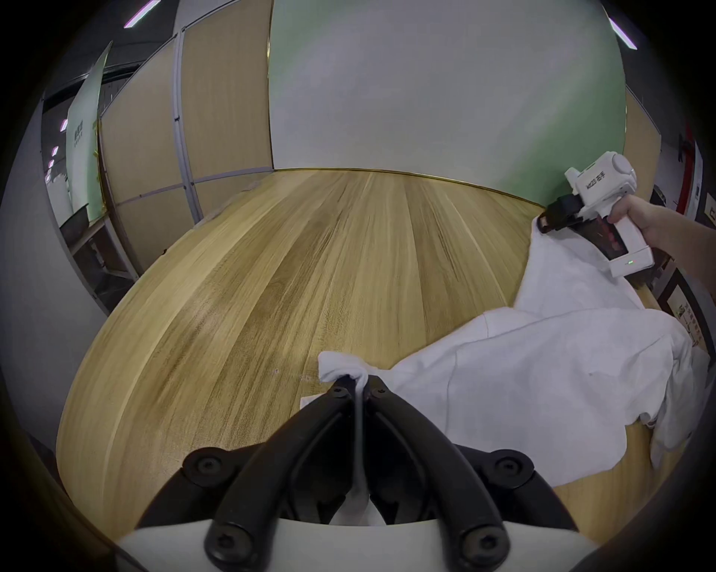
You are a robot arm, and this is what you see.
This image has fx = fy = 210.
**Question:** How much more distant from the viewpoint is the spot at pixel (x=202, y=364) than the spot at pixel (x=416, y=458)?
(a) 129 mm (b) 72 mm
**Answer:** b

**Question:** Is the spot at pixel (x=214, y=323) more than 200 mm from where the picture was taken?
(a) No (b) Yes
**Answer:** a

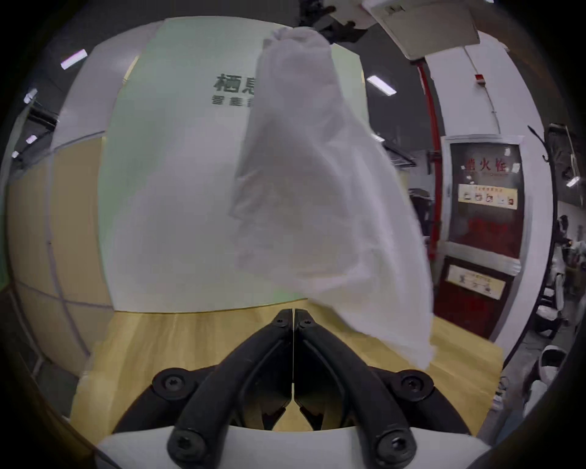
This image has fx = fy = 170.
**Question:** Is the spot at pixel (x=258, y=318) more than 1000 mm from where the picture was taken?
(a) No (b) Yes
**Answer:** a

